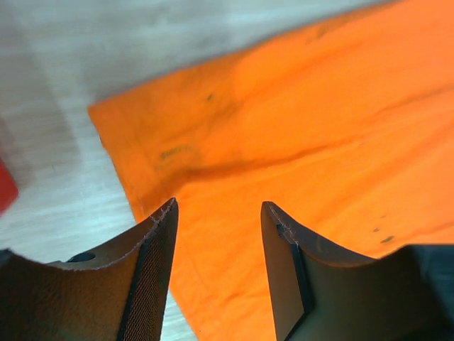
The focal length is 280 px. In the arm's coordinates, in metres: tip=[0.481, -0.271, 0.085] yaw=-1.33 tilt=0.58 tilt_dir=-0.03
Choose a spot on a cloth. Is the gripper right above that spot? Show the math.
Cloth: at (325, 121)
Where the gripper would land: (206, 168)
Error right in the image ≈ 0.093 m
Error up in the image ≈ 0.035 m
Image right, in the arm's axes = (cos(yaw), sin(yaw)) = (cos(-1.33), sin(-1.33)) = (0.238, -0.971)
Image up, in the arm's axes = (-sin(yaw), cos(yaw)) = (0.971, 0.238)
Move = error right · image right + error up · image up = 0.093 · (0.238, -0.971) + 0.035 · (0.971, 0.238) = (0.056, -0.082) m
New position = tip + move = (0.481, -0.271) + (0.056, -0.082) = (0.537, -0.353) m
Distance to move = √(0.056² + (-0.082)²) = 0.099 m
Lined up (within 0.02 m)? 0.099 ≥ 0.02, so no
